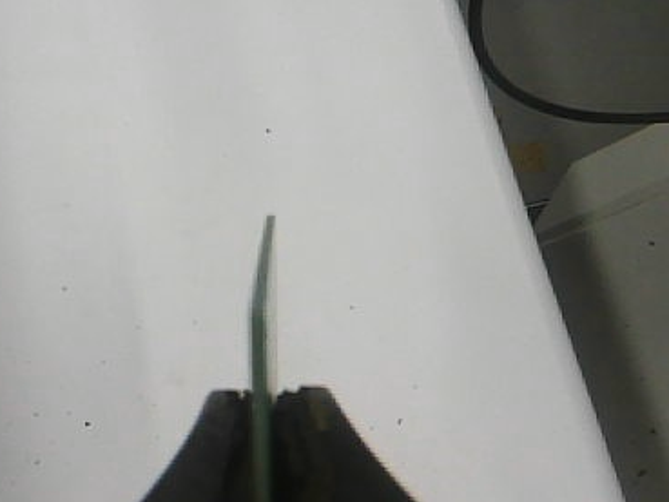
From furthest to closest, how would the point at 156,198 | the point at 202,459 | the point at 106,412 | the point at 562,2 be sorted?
the point at 562,2
the point at 156,198
the point at 106,412
the point at 202,459

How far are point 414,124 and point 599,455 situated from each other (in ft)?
0.427

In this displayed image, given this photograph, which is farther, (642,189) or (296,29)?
(642,189)

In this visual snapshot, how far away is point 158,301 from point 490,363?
4.52 inches

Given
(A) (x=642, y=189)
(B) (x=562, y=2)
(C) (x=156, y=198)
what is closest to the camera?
(C) (x=156, y=198)

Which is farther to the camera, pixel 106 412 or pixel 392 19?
pixel 392 19

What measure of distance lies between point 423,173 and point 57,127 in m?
0.135

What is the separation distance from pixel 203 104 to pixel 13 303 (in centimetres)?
10.0

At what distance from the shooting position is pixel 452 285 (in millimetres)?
312

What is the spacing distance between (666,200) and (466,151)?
0.390 m

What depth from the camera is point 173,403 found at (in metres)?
0.295

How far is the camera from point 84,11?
33.6cm

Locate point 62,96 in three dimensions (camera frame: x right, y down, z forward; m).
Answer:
(-0.101, -0.057, 0.325)

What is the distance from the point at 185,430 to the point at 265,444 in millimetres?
190

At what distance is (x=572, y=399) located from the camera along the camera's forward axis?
0.993 ft

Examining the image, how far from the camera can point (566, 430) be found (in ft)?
0.982

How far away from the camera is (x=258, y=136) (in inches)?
12.78

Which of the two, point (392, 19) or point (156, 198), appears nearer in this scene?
point (156, 198)

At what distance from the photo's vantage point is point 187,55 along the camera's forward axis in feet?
1.092

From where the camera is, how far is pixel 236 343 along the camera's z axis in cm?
30.3

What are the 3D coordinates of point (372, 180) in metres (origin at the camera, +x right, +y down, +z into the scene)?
(0.014, -0.025, 0.322)

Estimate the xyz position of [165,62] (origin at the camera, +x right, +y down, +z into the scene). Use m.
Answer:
(-0.064, -0.071, 0.332)

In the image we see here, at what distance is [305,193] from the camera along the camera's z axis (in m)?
0.319
